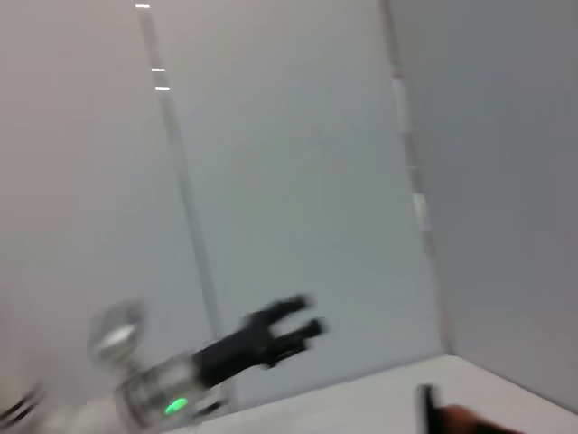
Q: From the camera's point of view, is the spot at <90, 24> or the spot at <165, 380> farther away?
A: The spot at <90, 24>
